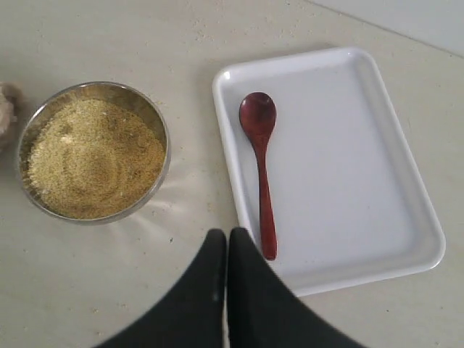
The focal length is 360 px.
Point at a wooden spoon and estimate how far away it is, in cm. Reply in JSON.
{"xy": [258, 114], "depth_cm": 39.5}
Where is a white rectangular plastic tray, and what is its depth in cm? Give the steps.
Pixel: (357, 221)
Endpoints: (305, 54), (352, 285)
Apparent span = sqrt((352 - 305)^2 + (285 - 54)^2) = 236 px
True span ≈ 26.0 cm
Distance = focal length * true span / apparent span = 360 * 26.0 / 236 = 39.7 cm
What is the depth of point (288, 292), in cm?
8.0
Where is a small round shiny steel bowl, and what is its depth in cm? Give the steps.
Pixel: (119, 94)
Endpoints: (17, 172), (168, 134)
Apparent span = sqrt((168 - 17)^2 + (172 - 134)^2) = 156 px
True span ≈ 13.8 cm
Distance = focal length * true span / apparent span = 360 * 13.8 / 156 = 31.8 cm
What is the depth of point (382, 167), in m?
0.387
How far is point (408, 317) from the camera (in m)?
0.337
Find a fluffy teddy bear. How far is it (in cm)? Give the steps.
Pixel: (10, 93)
Endpoints: (11, 84), (11, 141)
Apparent span = 141 - 84 = 57 px
True span ≈ 6.6 cm
Distance = focal length * true span / apparent span = 360 * 6.6 / 57 = 41.7 cm
